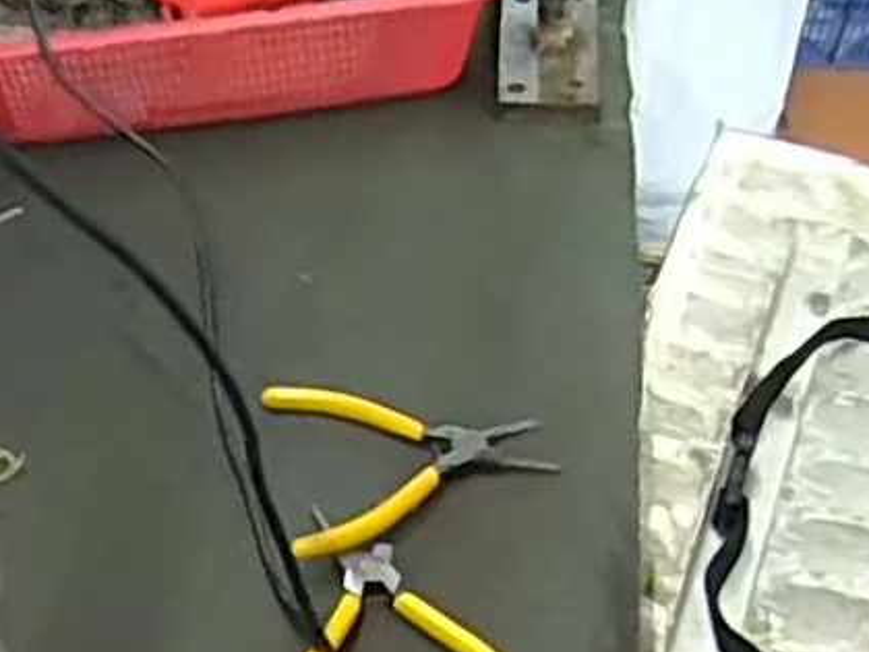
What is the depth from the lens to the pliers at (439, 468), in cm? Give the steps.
Opposite edges: (261, 392), (555, 468)
Real span parallel to the image plane ~ 14.3 cm
Span in pixels = sqrt((555 - 261)**2 + (468 - 392)**2) = 304 px
Focal length ~ 1320 px
Distance from the camera = focal length * real span / span in pixels = 1320 * 14.3 / 304 = 62.1 cm
